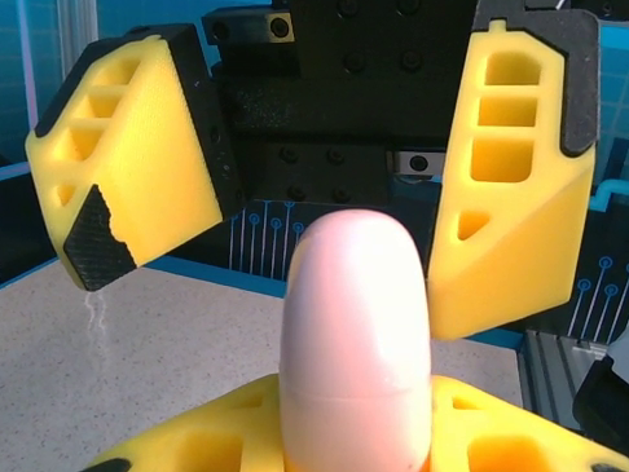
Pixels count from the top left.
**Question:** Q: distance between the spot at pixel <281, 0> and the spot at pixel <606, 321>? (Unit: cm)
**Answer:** They're about 71.4 cm apart.

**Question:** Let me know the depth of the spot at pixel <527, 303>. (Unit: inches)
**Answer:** Roughly 3.6 in.

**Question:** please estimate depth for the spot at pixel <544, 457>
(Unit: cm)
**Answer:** I'd say 6.2 cm.

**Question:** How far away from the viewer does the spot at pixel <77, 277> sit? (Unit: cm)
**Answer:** 10.7 cm.

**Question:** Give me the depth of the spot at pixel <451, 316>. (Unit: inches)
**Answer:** Looks like 3.2 in.

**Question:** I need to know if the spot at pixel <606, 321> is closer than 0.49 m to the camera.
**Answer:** no

